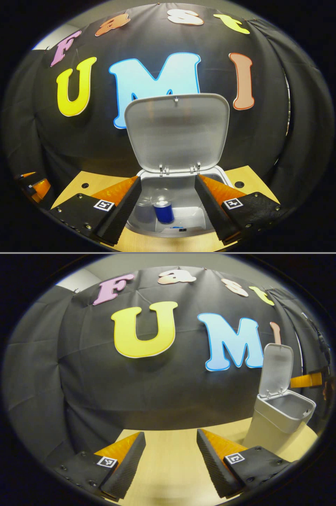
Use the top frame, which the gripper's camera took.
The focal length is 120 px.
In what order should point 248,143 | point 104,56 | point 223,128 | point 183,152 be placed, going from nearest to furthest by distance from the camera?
1. point 223,128
2. point 183,152
3. point 104,56
4. point 248,143

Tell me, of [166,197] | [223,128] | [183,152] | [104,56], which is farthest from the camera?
[104,56]

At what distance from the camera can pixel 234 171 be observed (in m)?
0.502

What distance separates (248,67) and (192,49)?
27.4 centimetres

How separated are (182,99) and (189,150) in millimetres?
113

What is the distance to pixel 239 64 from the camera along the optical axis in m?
0.338

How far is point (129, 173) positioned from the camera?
511 mm

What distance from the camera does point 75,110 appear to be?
37.3 centimetres

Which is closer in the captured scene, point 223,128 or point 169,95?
point 169,95

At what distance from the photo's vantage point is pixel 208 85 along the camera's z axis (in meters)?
0.370

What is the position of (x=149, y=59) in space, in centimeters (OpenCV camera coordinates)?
(-6.7, -28.1, 34.4)

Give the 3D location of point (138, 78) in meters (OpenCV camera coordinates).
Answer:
(-0.102, -0.190, 0.355)

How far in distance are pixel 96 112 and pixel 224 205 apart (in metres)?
0.499

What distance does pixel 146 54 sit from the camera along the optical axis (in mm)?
339

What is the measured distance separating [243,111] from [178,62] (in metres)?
0.357

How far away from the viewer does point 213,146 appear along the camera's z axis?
0.210 m

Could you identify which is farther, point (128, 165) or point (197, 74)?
point (128, 165)

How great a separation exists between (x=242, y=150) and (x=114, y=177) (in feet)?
2.397

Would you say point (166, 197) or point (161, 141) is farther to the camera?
point (166, 197)

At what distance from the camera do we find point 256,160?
0.505 m

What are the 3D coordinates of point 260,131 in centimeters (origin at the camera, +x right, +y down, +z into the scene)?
(49.5, 3.0, 45.1)

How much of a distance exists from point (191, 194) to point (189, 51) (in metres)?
0.561

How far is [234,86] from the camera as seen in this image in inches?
14.58
